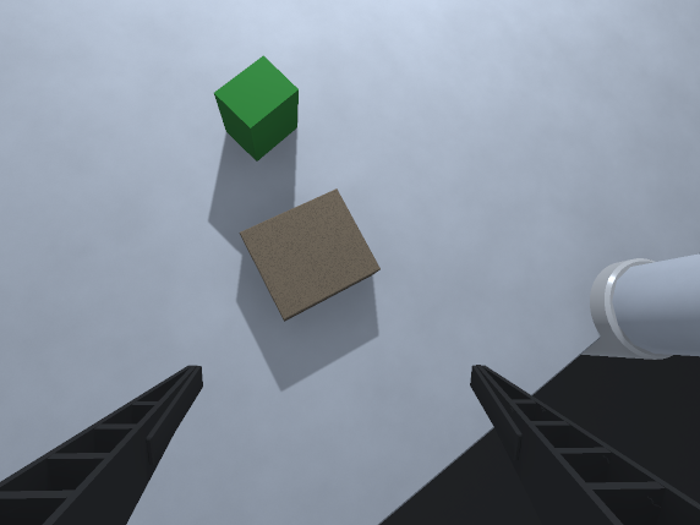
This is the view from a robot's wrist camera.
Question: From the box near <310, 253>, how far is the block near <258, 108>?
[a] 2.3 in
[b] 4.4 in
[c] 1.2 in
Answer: [b]

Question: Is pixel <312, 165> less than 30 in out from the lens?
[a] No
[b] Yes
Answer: [b]

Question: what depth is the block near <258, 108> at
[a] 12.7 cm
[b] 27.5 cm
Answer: [b]

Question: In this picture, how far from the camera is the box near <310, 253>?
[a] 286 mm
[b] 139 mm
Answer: [a]

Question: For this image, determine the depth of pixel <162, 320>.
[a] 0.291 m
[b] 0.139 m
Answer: [a]

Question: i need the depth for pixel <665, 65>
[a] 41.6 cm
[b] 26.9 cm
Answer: [a]

